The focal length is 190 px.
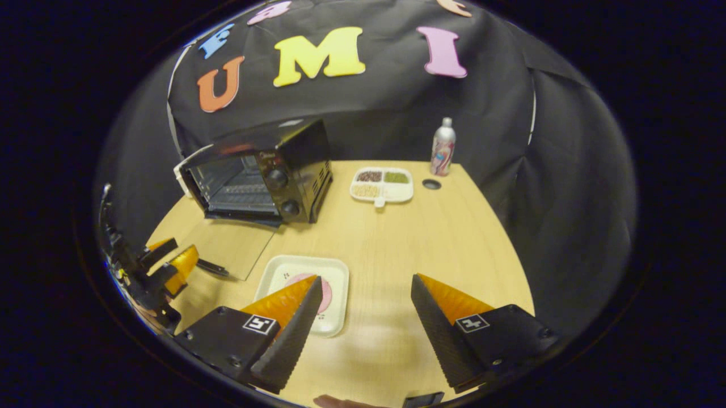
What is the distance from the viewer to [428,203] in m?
0.421

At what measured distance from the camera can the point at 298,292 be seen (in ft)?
0.365

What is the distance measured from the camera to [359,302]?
0.241m

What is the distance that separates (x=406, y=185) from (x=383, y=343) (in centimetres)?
40.3

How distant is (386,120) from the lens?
59.0 centimetres

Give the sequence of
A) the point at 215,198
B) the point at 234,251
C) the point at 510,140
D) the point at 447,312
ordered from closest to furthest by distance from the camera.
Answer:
1. the point at 447,312
2. the point at 234,251
3. the point at 215,198
4. the point at 510,140

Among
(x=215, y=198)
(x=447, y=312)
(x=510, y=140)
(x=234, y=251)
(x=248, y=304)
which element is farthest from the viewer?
(x=510, y=140)

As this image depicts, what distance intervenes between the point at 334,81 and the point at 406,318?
0.750 m

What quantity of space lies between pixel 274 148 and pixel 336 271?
247 millimetres

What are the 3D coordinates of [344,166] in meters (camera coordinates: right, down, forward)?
(-0.067, -0.159, 0.604)

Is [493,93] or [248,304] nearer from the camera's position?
[248,304]

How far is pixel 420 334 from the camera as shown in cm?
18.9

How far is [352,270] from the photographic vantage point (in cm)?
29.0

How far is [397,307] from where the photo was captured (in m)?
0.230

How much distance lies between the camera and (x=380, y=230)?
0.362 m

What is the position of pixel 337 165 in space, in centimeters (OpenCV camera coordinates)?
(-9.3, -16.5, 61.6)

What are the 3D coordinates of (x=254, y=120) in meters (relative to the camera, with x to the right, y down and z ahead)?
(-0.459, -0.413, 0.582)

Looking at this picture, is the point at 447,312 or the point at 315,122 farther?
the point at 315,122

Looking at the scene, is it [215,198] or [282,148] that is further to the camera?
[215,198]

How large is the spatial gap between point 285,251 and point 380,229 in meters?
0.200

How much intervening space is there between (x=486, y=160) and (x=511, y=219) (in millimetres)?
359

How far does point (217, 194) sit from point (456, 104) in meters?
0.868

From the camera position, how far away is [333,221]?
391 mm
